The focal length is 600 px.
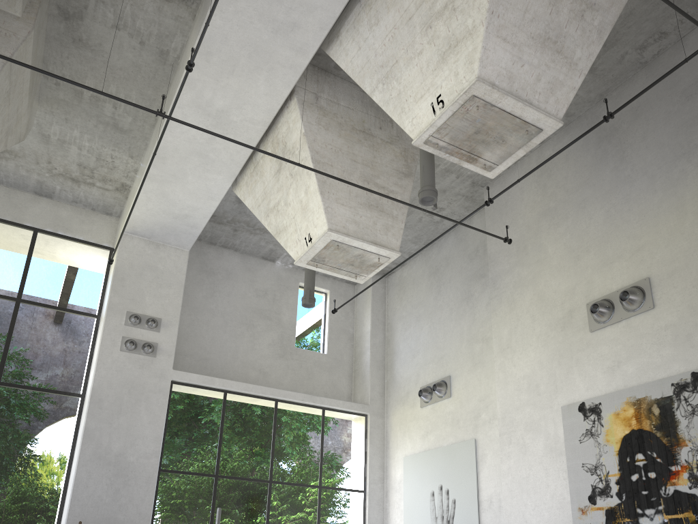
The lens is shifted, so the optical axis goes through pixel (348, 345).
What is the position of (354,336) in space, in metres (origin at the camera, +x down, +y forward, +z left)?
(-0.22, 15.28, -0.13)

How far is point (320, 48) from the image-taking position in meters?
8.74

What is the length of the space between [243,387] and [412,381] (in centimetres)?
374

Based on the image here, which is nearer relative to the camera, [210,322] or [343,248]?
[343,248]

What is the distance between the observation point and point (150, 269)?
12279 mm

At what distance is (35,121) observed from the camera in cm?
1035

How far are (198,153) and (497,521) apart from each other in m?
7.95

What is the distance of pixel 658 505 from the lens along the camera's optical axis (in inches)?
287

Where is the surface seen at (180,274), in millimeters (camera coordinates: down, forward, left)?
(-1483, 12568, 3541)

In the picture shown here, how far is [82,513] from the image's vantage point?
10.3 metres

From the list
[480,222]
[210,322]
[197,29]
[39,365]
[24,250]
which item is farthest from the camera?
[39,365]

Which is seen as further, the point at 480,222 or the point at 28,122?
the point at 480,222

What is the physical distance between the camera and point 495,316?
35.0 ft

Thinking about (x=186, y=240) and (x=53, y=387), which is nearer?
(x=186, y=240)

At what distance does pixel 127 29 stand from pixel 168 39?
1.88 ft

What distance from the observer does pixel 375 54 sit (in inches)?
281

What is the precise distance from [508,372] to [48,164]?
9380 millimetres

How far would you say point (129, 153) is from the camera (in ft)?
36.3

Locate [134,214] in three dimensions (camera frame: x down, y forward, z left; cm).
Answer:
(-253, 1160, 415)

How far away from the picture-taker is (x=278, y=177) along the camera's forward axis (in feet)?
30.6

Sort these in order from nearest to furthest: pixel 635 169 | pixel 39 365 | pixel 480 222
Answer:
pixel 635 169 → pixel 480 222 → pixel 39 365

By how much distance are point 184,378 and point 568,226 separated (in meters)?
7.63

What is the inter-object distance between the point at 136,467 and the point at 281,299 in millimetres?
5400
